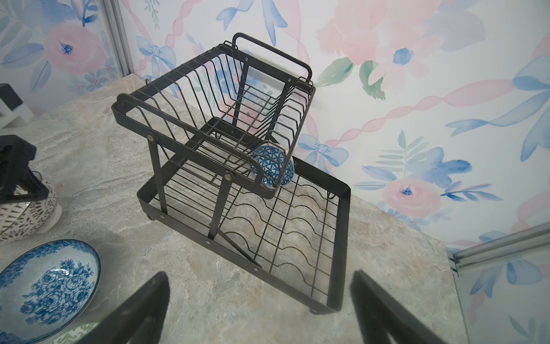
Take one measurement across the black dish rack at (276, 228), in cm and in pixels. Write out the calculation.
Real size ≈ 40.4 cm
Edge pixels: (199, 55), (274, 286)
Size in the image = sqrt((274 - 199)^2 + (286 - 55)^2) = 243 px
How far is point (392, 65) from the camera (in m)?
0.38
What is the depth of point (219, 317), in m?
0.33
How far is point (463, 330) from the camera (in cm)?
43.3
